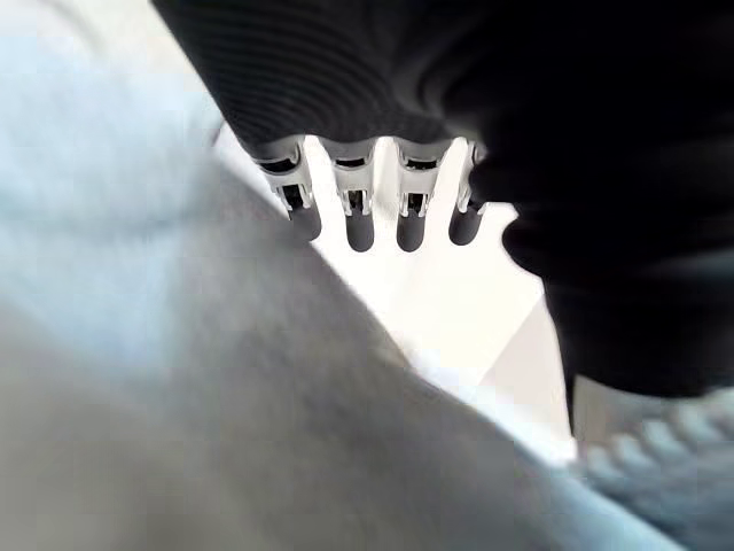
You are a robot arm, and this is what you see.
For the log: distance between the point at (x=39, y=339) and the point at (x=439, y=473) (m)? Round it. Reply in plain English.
A string stretched from the point at (x=39, y=339) to the point at (x=439, y=473) would measure 0.14 meters.
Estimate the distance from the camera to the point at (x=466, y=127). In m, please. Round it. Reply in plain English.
From the look of it, the point at (x=466, y=127) is 0.06 meters from the camera.
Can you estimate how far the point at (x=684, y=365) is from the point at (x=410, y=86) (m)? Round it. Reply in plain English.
distance from the point at (x=410, y=86) to the point at (x=684, y=365) is roughly 0.07 meters
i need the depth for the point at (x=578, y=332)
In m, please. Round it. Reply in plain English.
The image puts the point at (x=578, y=332) at a depth of 0.08 meters.
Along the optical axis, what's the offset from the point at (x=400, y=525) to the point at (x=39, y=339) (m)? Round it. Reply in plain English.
The camera's distance to the point at (x=39, y=339) is greater than its distance to the point at (x=400, y=525) by 0.03 meters.
